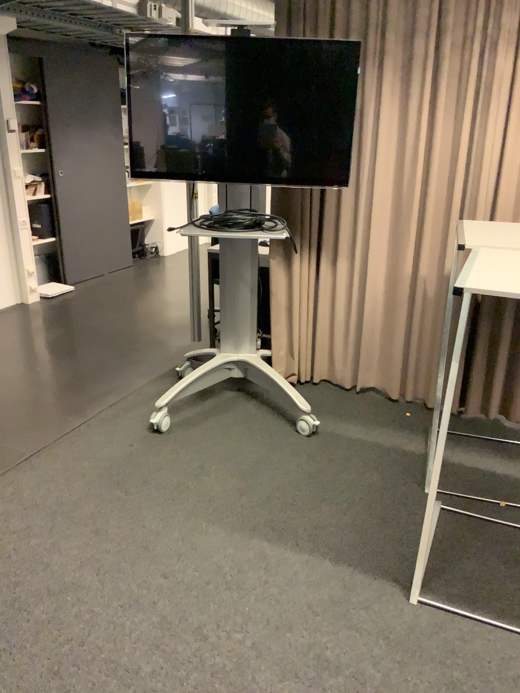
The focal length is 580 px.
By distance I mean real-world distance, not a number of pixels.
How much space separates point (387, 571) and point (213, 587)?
2.03ft

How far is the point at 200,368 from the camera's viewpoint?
10.4 ft

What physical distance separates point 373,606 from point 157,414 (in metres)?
1.48

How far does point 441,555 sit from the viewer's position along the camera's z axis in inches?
84.3

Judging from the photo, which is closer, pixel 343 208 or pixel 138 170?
pixel 138 170

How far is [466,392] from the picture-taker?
3.20m

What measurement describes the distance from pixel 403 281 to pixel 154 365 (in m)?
1.69

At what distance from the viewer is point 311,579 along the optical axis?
2021mm

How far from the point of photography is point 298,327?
3.44 m

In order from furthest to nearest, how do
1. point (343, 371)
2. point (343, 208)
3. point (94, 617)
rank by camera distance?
point (343, 371) > point (343, 208) > point (94, 617)

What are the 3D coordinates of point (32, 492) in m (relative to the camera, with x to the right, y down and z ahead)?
(-0.97, 0.66, 2.46)

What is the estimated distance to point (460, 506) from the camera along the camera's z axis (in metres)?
2.35

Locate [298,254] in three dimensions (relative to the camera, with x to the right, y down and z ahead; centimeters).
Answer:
(22, -48, 330)

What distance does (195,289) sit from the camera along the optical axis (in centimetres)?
344

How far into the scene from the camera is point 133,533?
223 cm

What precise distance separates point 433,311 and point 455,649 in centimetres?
181

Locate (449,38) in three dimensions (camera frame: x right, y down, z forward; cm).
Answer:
(89, -141, 271)

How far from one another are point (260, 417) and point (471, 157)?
5.56ft

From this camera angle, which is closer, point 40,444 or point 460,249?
point 460,249

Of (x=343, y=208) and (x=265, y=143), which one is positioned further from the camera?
(x=343, y=208)

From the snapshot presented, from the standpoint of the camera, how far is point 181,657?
5.67 feet

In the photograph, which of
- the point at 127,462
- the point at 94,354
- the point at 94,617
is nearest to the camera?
the point at 94,617

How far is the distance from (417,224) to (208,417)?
4.98 ft
